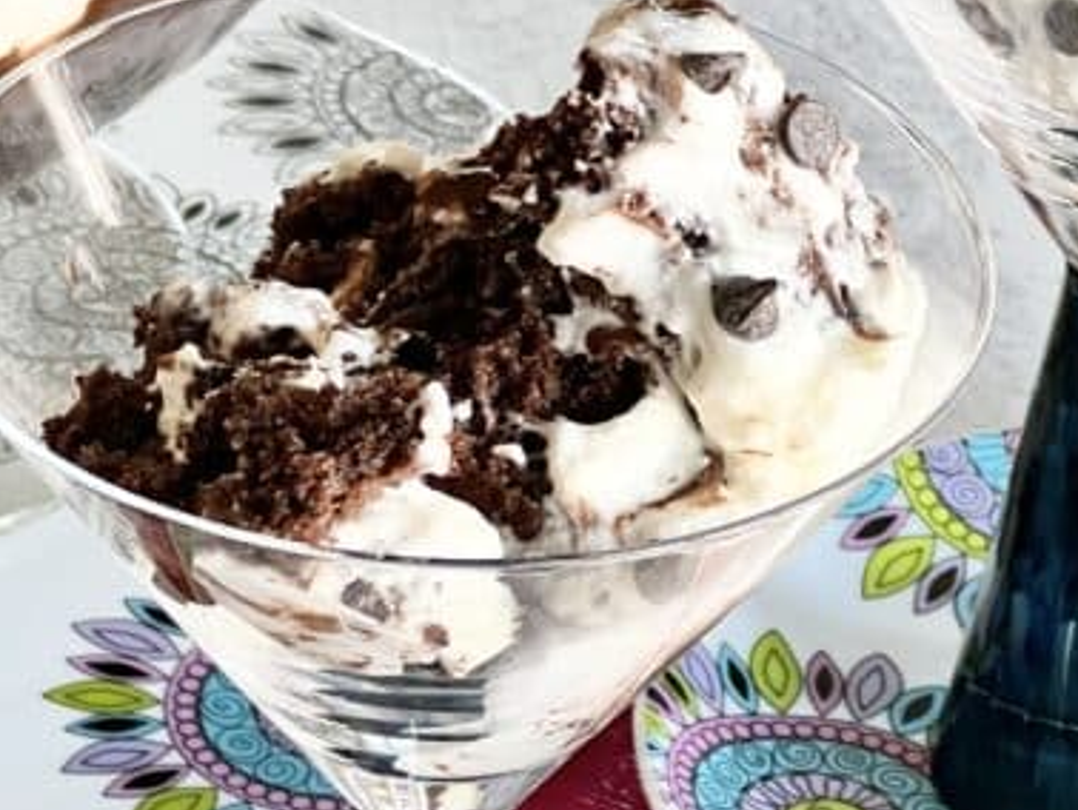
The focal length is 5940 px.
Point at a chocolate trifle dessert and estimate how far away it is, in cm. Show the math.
Pixel: (537, 335)
Endpoints: (98, 474), (876, 212)
Size in the image = √((876 - 98)² + (474 - 212)²) = 821 px
Physical size ≈ 8.7 cm
Distance = focal length × physical size / size in the image = 5940 × 8.7 / 821 = 62.9 cm
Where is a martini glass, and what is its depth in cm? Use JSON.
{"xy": [383, 668], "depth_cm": 61.3}
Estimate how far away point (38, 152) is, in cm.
69.2
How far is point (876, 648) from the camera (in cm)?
79.1
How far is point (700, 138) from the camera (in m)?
0.638
